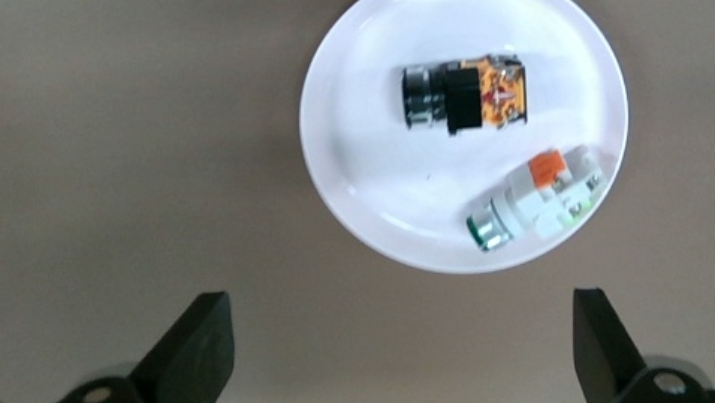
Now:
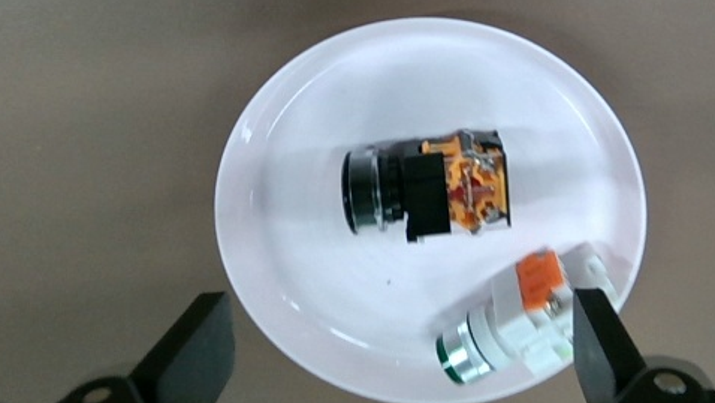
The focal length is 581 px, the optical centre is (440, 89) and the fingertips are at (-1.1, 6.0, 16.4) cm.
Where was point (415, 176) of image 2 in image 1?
[456, 83]
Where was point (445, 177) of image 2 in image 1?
[478, 84]
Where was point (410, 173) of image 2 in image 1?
[452, 81]
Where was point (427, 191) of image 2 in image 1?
[465, 94]
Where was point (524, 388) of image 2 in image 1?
[534, 256]
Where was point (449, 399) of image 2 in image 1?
[477, 266]
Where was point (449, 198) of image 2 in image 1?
[481, 100]
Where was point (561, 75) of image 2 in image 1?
[568, 12]
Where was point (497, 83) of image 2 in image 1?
[518, 18]
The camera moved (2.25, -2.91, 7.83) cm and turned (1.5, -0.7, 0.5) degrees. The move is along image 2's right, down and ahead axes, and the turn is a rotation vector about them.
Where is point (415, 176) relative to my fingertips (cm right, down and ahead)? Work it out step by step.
Same point in image 1: (456, 83)
Lens distortion: small
Corrected for the turn = (456, 83) rotated by (-1.5, 0.7, -0.5) degrees = (463, 98)
Shift in y = 98 − 176 = -78 px
Pixels from centre = 98 − 89 = 9 px
Depth = (focal length × move down − pixels from centre × move ahead) ÷ shift = (581 × (-2.91) − 9 × 7.83) ÷ (-78) = (-1690.71 − 70.47) ÷ (-78) = -1761.18 ÷ (-78) = 22.6 cm
Right of the camera = (x − centre x) × depth ÷ focal length = (415 − 440) × 22.6 ÷ 581 = -1.0 cm
Down from the camera = (y − centre y) × depth ÷ focal length = (176 − 89) × 22.6 ÷ 581 = 3.4 cm
Offset = (right, down, depth) − fingertips = (-1.0, 3.4, 22.6) − (-1.1, 6.0, 16.4) = (0.1, -2.6, 6.2) cm
Between the fingers? no
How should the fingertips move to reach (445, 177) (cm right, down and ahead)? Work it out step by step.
Same point in image 1: (478, 84)
Lens distortion: small
Corrected for the turn = (478, 84) rotated by (-1.5, 0.7, -0.5) degrees = (485, 99)
Shift in y = 99 − 177 = -78 px
Pixels from centre = 99 − 89 = 10 px
Depth = (focal length × move down − pixels from centre × move ahead) ÷ shift = (581 × (-2.91) − 10 × 7.83) ÷ (-78) = (-1690.71 − 78.3) ÷ (-78) = -1769.01 ÷ (-78) = 22.7 cm
Right of the camera = (x − centre x) × depth ÷ focal length = (445 − 440) × 22.7 ÷ 581 = 0.2 cm
Down from the camera = (y − centre y) × depth ÷ focal length = (177 − 89) × 22.7 ÷ 581 = 3.4 cm
Offset = (right, down, depth) − fingertips = (0.2, 3.4, 22.7) − (-1.1, 6.0, 16.4) = (1.3, -2.6, 6.3) cm
Between the fingers? no
